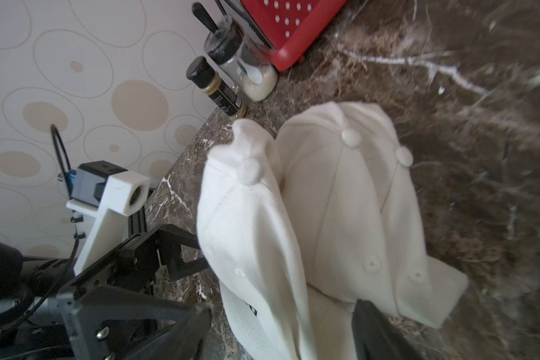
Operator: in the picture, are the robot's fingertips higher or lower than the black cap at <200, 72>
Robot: The robot's fingertips are lower in the picture.
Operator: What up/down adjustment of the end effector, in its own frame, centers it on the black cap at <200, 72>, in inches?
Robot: Move the gripper 3.4 in up.
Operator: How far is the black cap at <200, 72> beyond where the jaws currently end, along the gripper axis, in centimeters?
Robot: The black cap at <200, 72>: 30.7 cm.
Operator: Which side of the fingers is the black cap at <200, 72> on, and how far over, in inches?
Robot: 5.1 in to the left, approximately.
